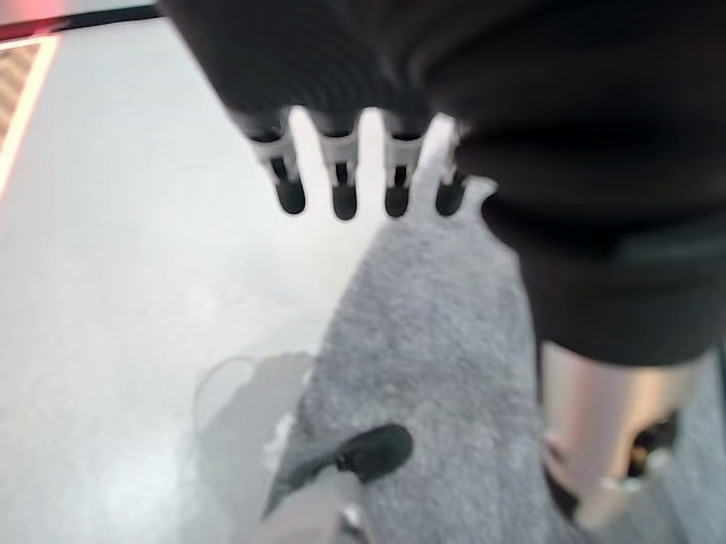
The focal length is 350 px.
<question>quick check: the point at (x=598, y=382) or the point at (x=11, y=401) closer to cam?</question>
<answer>the point at (x=598, y=382)</answer>
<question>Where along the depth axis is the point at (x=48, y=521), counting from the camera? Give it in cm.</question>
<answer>52 centimeters</answer>
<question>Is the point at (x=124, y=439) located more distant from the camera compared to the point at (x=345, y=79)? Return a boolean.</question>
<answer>true</answer>
